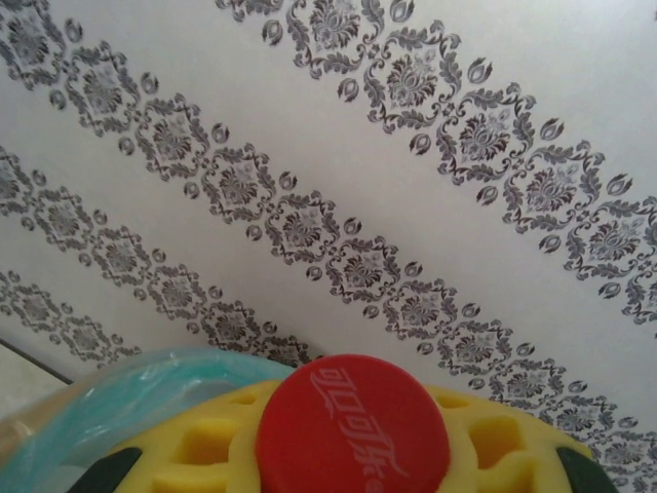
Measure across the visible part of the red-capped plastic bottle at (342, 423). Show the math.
True span ≈ 3.1 cm
Edge pixels: (260, 423), (443, 423)
Span in the image = 443 - 260 = 183 px
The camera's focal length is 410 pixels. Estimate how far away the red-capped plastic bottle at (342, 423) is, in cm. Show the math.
Distance = focal length × true span / span in the image = 410 × 3.1 / 183 = 6.9 cm
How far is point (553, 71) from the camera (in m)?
0.237
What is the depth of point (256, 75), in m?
0.270
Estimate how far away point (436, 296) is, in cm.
32.6
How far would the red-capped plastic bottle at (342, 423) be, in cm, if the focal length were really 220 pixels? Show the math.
Distance = focal length × true span / span in the image = 220 × 3.1 / 183 = 3.7 cm
